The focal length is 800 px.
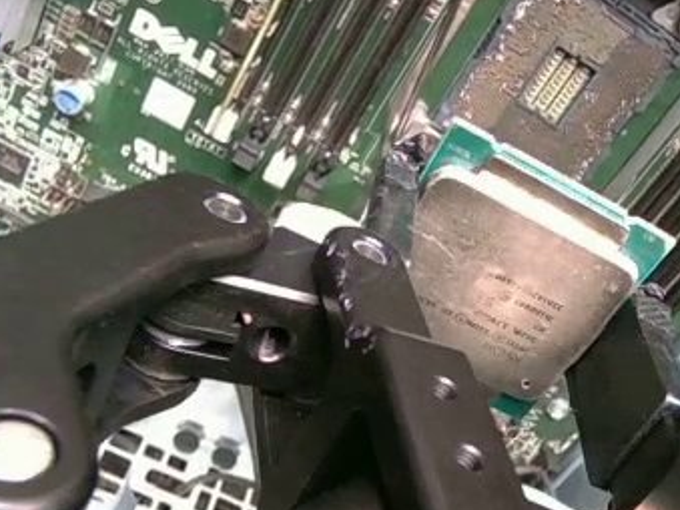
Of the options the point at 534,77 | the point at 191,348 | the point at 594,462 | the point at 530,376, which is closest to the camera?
the point at 191,348

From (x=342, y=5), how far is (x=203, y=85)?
50 mm

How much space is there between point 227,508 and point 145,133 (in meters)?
0.15

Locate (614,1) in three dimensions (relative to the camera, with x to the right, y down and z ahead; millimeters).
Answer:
(76, -70, 214)

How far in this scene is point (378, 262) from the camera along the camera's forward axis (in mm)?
114

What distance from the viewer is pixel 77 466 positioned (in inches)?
2.58

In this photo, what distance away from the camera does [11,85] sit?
0.26 meters

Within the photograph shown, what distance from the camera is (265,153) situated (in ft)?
0.82

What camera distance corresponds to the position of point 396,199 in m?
0.14

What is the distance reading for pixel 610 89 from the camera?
0.744 feet

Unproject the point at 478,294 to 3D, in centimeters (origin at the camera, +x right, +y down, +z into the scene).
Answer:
(2.6, 0.7, 14.5)

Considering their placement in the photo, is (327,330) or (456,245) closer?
(327,330)

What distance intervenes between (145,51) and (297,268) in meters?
0.15

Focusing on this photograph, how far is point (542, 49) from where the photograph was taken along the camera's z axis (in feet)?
0.73

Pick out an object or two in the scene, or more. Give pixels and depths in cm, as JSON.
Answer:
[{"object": "cpu", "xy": [524, 276], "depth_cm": 14.2}]

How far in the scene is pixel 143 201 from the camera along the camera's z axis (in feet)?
0.34

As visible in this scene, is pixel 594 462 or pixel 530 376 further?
pixel 530 376
